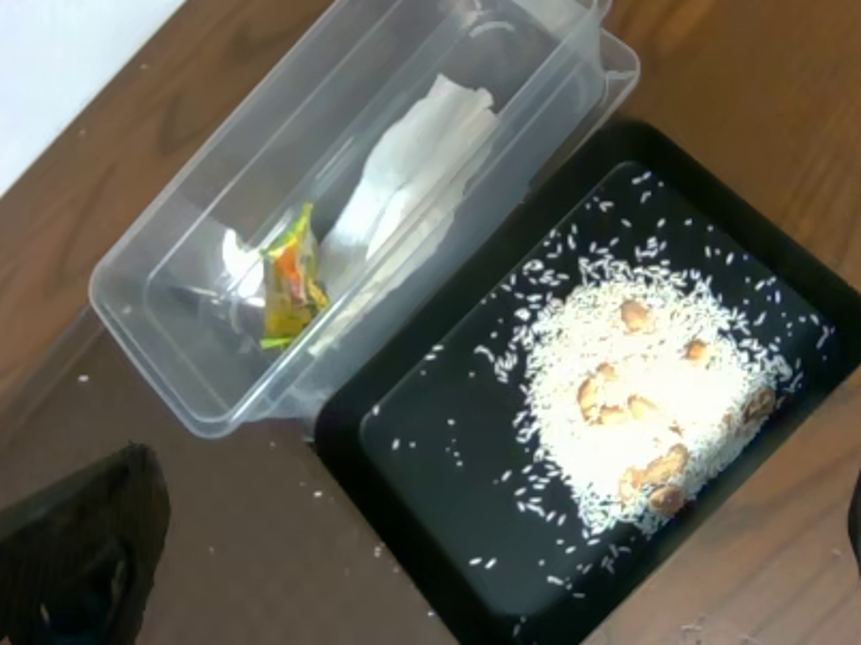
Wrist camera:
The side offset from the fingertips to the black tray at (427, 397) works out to 4.6 cm to the left.
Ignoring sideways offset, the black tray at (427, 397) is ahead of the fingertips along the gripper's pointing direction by 28.1 cm.
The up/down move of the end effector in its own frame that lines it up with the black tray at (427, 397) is 18.6 cm down.
